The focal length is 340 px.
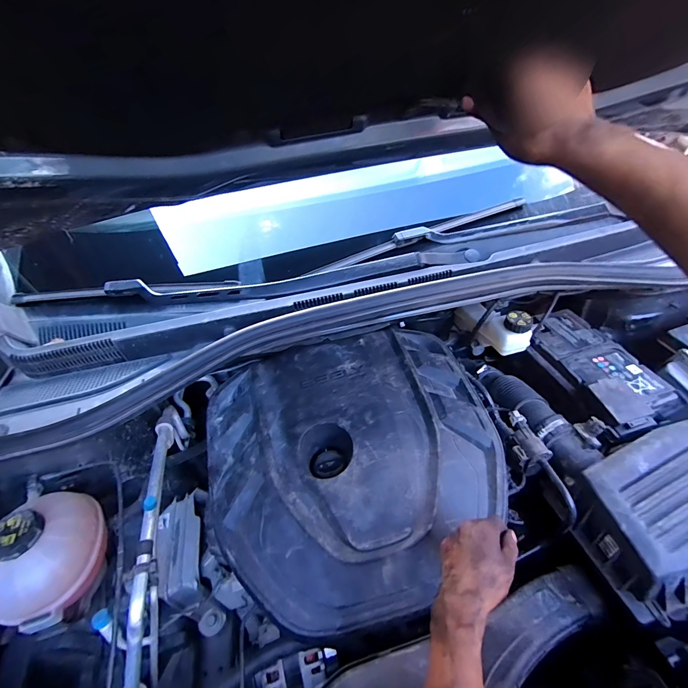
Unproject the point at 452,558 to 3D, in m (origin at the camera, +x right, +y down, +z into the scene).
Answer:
(0.126, 0.249, 0.394)

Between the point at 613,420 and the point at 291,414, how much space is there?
548 mm

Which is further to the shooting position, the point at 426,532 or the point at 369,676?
the point at 426,532

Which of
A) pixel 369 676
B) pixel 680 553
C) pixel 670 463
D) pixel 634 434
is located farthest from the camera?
pixel 634 434

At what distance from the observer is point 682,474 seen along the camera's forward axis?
0.497 meters

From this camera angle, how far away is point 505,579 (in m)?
0.370

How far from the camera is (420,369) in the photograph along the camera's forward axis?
676mm

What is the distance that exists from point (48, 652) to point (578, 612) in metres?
0.776

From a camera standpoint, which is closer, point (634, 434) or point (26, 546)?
point (26, 546)

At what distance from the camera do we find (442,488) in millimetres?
527

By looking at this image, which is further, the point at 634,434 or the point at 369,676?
the point at 634,434

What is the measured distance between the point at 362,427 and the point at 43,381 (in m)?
0.554

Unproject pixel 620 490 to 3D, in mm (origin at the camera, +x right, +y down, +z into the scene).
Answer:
(399, 211, 491)

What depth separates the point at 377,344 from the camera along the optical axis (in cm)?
73.4

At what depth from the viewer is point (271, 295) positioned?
63.7 centimetres

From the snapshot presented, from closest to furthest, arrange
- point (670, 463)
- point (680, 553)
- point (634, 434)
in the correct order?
point (680, 553)
point (670, 463)
point (634, 434)

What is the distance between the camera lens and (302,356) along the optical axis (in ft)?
2.323

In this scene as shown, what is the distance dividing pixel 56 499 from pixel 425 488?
0.555 m

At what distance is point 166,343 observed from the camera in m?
0.601

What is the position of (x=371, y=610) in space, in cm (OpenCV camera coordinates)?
(3.6, 35.2, 45.0)

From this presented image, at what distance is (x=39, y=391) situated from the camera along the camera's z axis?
56.3 cm

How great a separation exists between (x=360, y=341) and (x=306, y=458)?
0.264 meters

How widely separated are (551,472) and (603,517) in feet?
0.263
